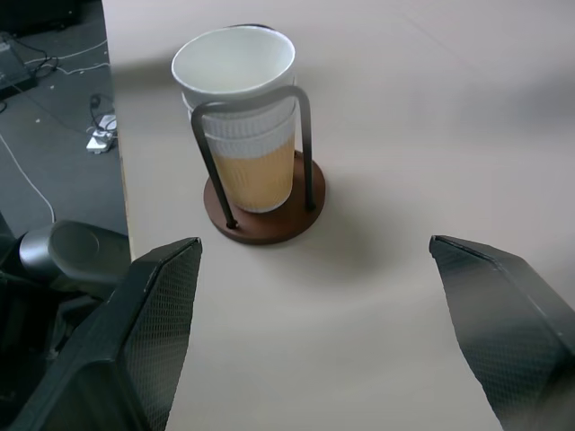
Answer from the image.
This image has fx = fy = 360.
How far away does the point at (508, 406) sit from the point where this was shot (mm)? 70 mm
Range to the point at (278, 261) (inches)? 10.3 in
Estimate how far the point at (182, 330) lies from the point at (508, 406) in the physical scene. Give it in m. 0.071 m
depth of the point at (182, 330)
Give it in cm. 8.3 cm
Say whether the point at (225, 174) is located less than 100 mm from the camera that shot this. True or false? false
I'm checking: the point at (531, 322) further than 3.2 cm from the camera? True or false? true
